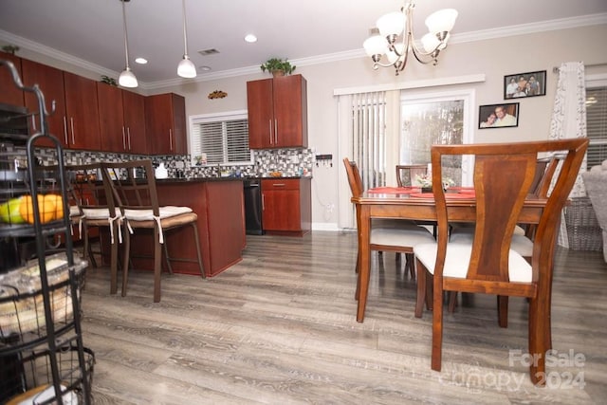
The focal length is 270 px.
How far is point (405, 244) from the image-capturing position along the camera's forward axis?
5.62 ft

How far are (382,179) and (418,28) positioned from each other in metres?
2.02

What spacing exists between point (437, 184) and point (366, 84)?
11.2 ft

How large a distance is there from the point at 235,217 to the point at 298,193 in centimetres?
136

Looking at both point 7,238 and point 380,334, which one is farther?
point 380,334

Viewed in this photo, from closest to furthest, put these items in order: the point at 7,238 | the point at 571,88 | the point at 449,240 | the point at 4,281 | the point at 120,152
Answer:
the point at 4,281
the point at 7,238
the point at 449,240
the point at 571,88
the point at 120,152

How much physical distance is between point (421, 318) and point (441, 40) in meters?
2.02

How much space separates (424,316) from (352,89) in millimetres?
3392

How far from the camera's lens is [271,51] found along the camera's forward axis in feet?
13.2

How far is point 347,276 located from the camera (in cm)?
238

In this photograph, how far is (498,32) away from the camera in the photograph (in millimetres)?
3523

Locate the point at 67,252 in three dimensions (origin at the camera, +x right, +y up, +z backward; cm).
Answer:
(-66, -14, -76)

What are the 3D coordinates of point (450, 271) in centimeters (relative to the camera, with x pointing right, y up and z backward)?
(66, -31, -122)

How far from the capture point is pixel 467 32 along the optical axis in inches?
142

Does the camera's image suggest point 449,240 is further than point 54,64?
No

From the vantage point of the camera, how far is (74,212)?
8.00 ft

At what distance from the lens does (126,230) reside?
2078 millimetres

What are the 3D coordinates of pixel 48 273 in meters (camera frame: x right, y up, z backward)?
(-0.72, -0.20, -0.77)

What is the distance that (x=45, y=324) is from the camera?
799mm

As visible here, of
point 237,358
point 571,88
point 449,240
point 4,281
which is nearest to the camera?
point 4,281

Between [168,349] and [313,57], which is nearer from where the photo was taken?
[168,349]

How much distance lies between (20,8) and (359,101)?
4052 mm

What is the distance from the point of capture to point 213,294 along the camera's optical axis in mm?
2080
